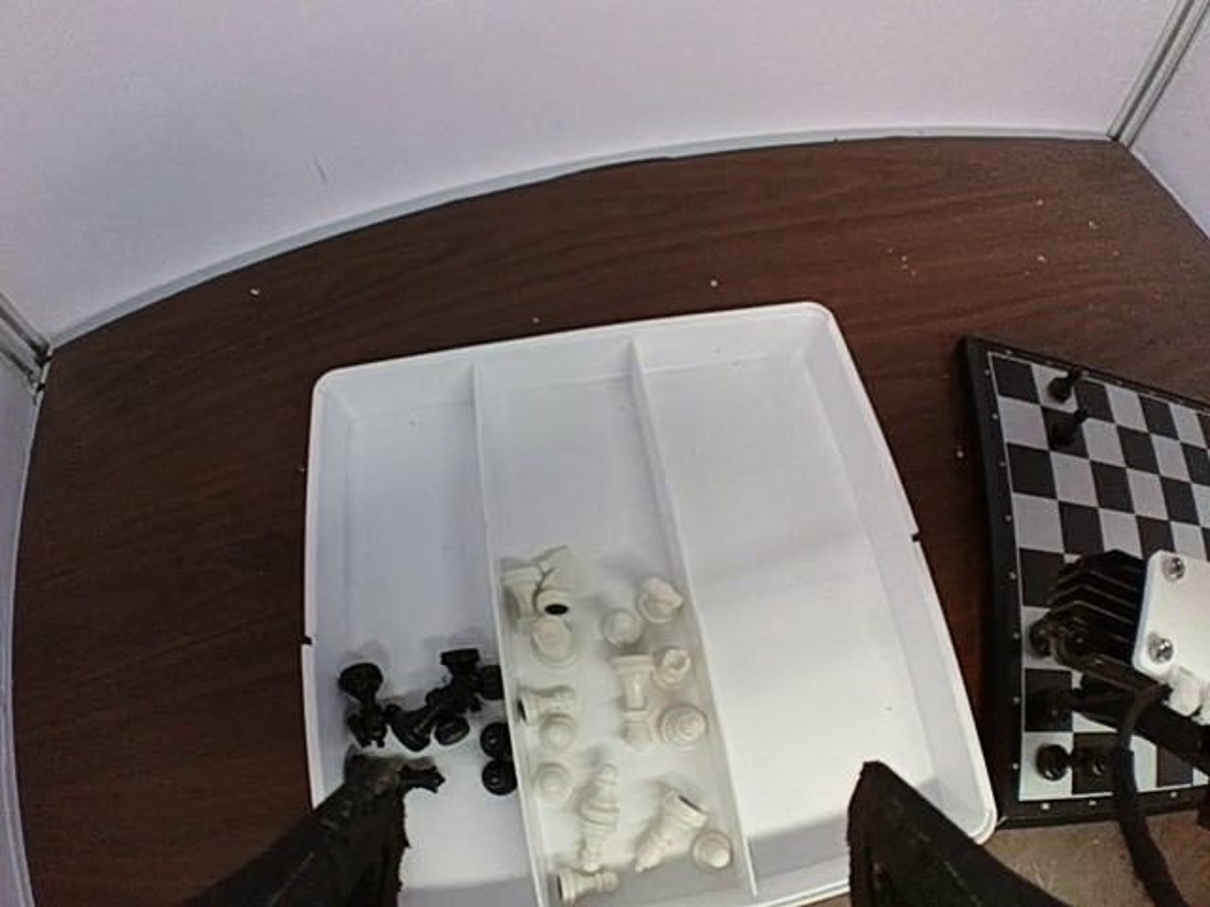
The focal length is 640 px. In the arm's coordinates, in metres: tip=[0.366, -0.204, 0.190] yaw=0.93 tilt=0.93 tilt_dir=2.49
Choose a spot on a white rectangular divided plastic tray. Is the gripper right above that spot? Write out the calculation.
White rectangular divided plastic tray: at (704, 452)
Going straight down, the gripper lands at: (620, 797)
Offset right in the picture ≈ 0.041 m
Offset up in the picture ≈ 0.165 m
Picture right, in the arm's axes = (cos(yaw), sin(yaw)) = (cos(0.93), sin(0.93)) = (0.598, 0.802)
Picture up, in the arm's axes = (-sin(yaw), cos(yaw)) = (-0.802, 0.598)
Move = offset right × picture right + offset up × picture up = 0.041 × (0.598, 0.802) + 0.165 × (-0.802, 0.598) = (-0.108, 0.132) m
Target = tip + move = (0.366, -0.204) + (-0.108, 0.132) = (0.258, -0.072) m
Distance to move = √((-0.108)² + 0.132²) = 0.171 m
Lined up (within 0.02 m)? 0.171 ≥ 0.02, so no
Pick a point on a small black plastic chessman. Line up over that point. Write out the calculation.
Small black plastic chessman: at (1061, 388)
Going straight down, the gripper lands at: (620, 797)
Offset right in the picture ≈ 0.268 m
Offset up in the picture ≈ 0.206 m
Picture right, in the arm's axes = (cos(yaw), sin(yaw)) = (cos(0.93), sin(0.93)) = (0.598, 0.802)
Picture up, in the arm's axes = (-sin(yaw), cos(yaw)) = (-0.802, 0.598)
Move = offset right × picture right + offset up × picture up = 0.268 × (0.598, 0.802) + 0.206 × (-0.802, 0.598) = (-0.005, 0.338) m
Target = tip + move = (0.366, -0.204) + (-0.005, 0.338) = (0.361, 0.134) m
Distance to move = √((-0.005)² + 0.338²) = 0.338 m
Lined up before the move (within 0.02 m)? 0.338 ≥ 0.02, so no
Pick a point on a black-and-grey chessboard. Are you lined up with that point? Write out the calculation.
Black-and-grey chessboard: at (1127, 490)
Going straight down, the gripper lands at: (620, 797)
Offset right in the picture ≈ 0.302 m
Offset up in the picture ≈ 0.139 m
Picture right, in the arm's axes = (cos(yaw), sin(yaw)) = (cos(0.93), sin(0.93)) = (0.598, 0.802)
Picture up, in the arm's axes = (-sin(yaw), cos(yaw)) = (-0.802, 0.598)
Move = offset right × picture right + offset up × picture up = 0.302 × (0.598, 0.802) + 0.139 × (-0.802, 0.598) = (0.069, 0.325) m
Target = tip + move = (0.366, -0.204) + (0.069, 0.325) = (0.435, 0.121) m
Distance to move = √(0.069² + 0.325²) = 0.332 m
Lined up (within 0.02 m)? 0.332 ≥ 0.02, so no
